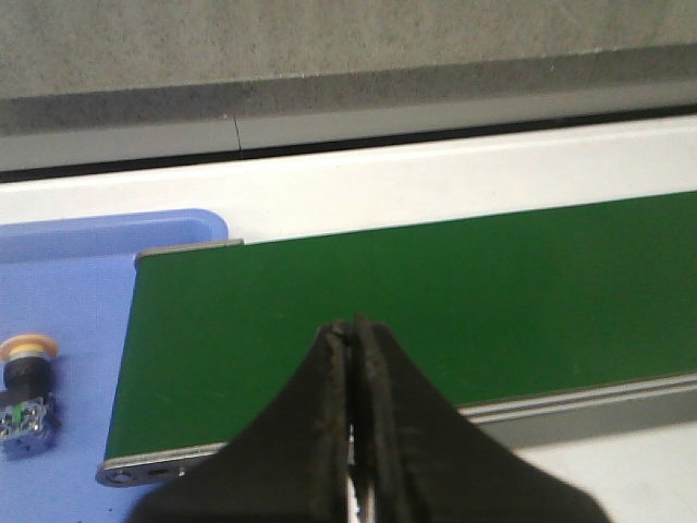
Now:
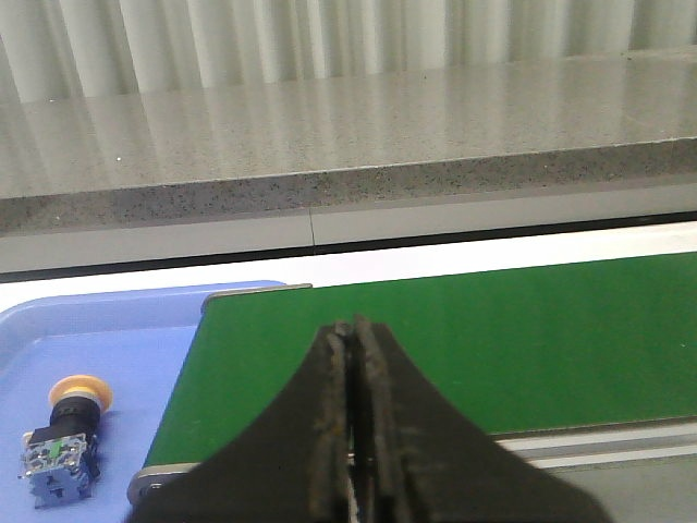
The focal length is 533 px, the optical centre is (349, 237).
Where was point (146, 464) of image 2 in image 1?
[111, 455]
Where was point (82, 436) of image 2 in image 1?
[39, 399]
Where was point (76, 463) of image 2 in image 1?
[40, 426]
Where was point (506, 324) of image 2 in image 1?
[422, 291]
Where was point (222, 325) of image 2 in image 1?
[160, 292]
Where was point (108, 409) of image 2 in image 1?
[56, 357]
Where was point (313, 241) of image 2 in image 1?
[238, 146]
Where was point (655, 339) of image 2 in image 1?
[542, 309]
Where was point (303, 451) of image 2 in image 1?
on the gripper
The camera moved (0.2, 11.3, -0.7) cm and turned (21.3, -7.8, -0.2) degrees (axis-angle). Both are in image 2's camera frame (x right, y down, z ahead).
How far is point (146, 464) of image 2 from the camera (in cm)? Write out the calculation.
Match in image 1: (111, 455)
Lens distortion: small
Corrected for the turn = (111, 455) rotated by (-21.3, 7.8, 0.2) degrees = (143, 718)
Parallax in y = 718 − 464 = 254 px
Pixels from centre = 718 − 237 = 481 px
Depth = (focal length × move down − pixels from centre × move ahead) ÷ parallax = (533 × 11.3 − 481 × (-0.7)) ÷ 254 = (6022.9 − (-336.7)) ÷ 254 = 6359.6 ÷ 254 = 25.0 cm
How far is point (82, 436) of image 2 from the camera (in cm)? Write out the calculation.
Match in image 1: (39, 399)
Lens distortion: small
Corrected for the turn = (39, 399) rotated by (-21.3, 7.8, 0.2) degrees = (78, 631)
Parallax in y = 631 − 436 = 195 px
Pixels from centre = 631 − 237 = 394 px
Depth = (focal length × move down − pixels from centre × move ahead) ÷ parallax = (533 × 11.3 − 394 × (-0.7)) ÷ 195 = (6022.9 − (-275.8)) ÷ 195 = 6298.7 ÷ 195 = 32.3 cm
